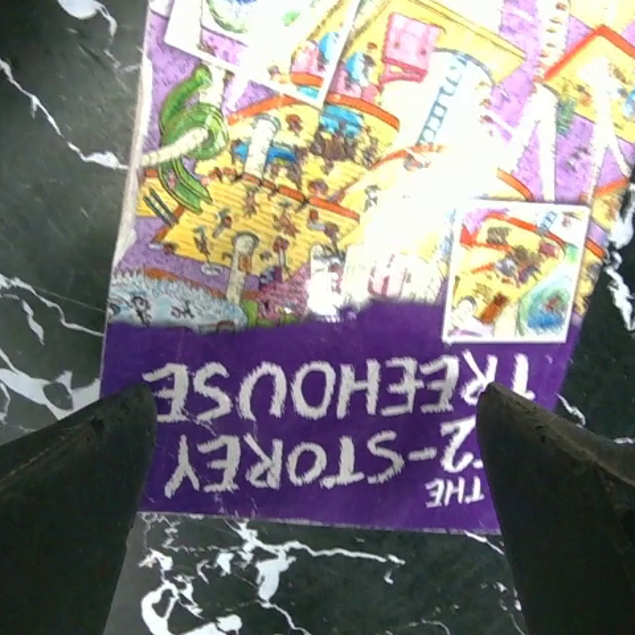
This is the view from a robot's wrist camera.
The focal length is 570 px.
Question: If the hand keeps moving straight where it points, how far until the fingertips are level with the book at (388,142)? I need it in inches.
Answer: about 1.6 inches

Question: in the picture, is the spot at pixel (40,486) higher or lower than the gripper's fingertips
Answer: lower

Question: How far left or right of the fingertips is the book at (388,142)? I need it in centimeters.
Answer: right: 1.8 centimeters

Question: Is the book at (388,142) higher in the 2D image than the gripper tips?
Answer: yes

